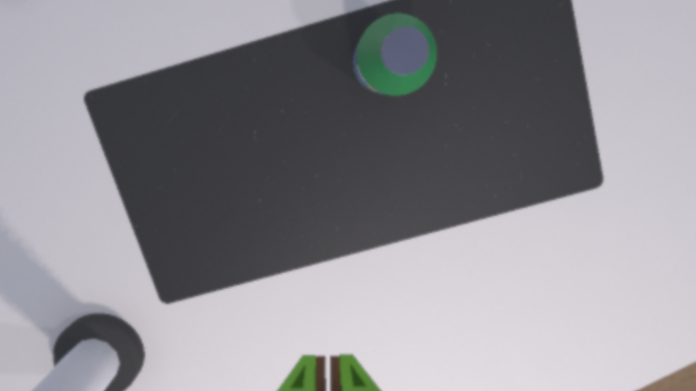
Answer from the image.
Input: Along the approach direction, how far must the gripper still advance to reach the bottle at (396, 55)? Report lengths in inches. Number only.
Output: 10.1
Input: Is the bottle at (396, 55) leftward or rightward of the gripper?
Output: right
Input: Do we move right or left to line up with the point at (456, 38)?
Output: right
Input: How far from the tips of my gripper is the point at (355, 242)? Report lengths in inches. Number only.
Output: 16.9
